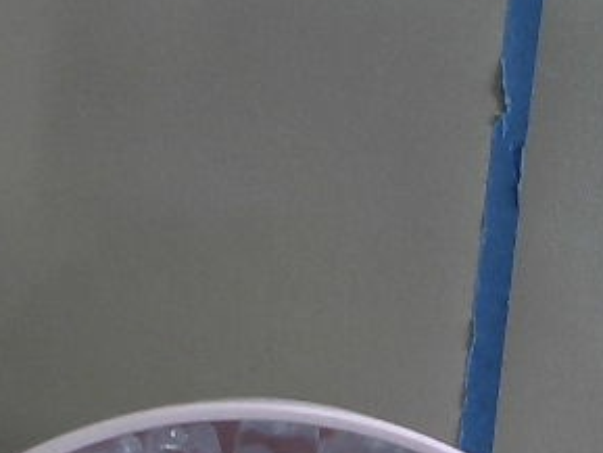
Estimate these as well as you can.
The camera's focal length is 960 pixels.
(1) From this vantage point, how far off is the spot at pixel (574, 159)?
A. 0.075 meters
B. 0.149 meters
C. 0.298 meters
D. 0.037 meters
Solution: C.
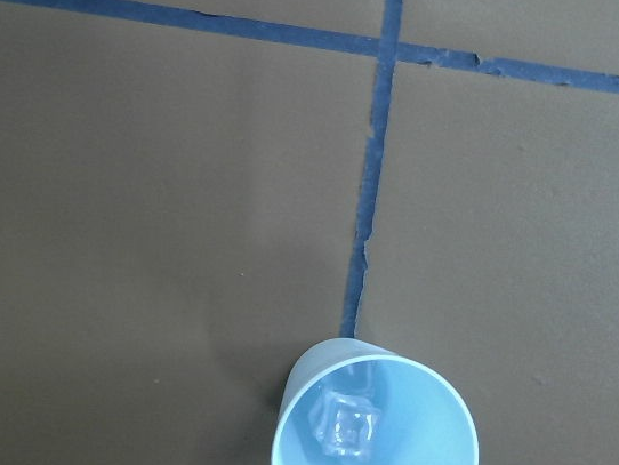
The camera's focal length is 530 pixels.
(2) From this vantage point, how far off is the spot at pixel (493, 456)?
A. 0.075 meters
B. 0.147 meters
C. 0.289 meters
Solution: C.
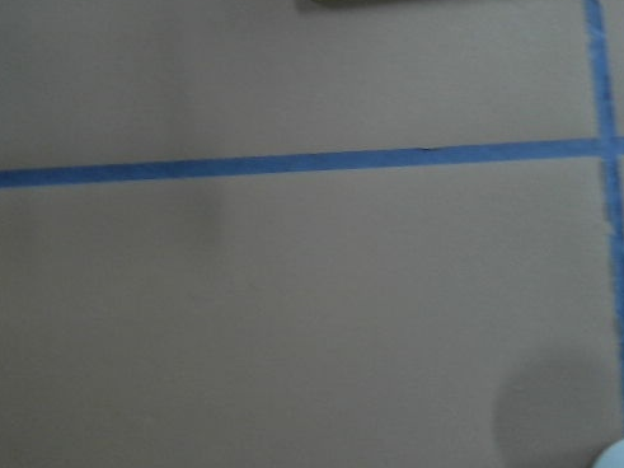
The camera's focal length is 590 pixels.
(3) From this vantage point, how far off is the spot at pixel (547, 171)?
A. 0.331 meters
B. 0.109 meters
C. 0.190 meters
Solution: A.
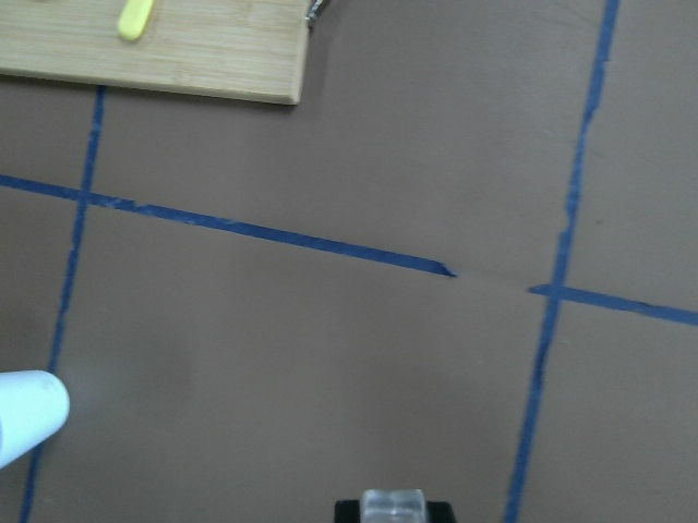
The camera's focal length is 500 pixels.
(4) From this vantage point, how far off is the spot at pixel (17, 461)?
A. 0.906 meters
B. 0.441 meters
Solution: B.
